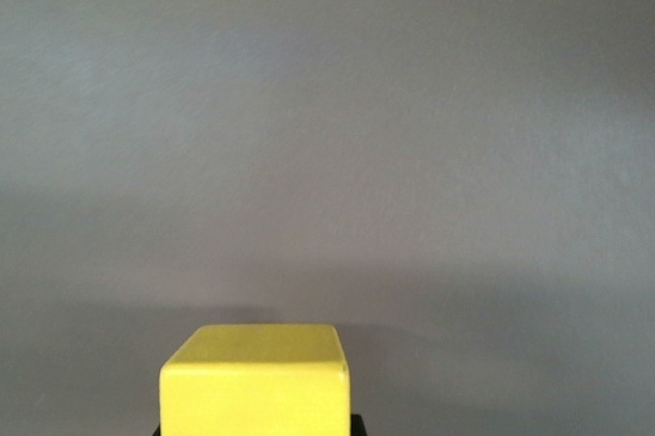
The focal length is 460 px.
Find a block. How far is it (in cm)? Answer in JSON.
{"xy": [255, 394], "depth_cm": 12.5}
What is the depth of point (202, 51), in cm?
18.5
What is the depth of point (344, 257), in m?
0.197
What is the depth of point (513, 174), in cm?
19.0
